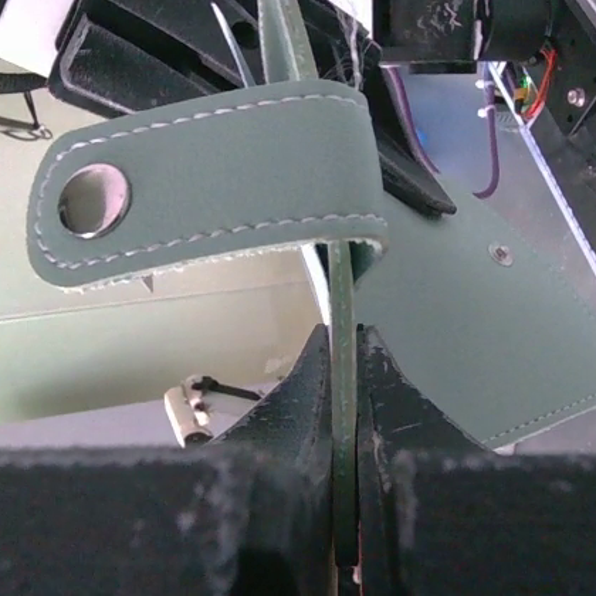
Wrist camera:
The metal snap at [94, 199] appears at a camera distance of 84 millimeters.
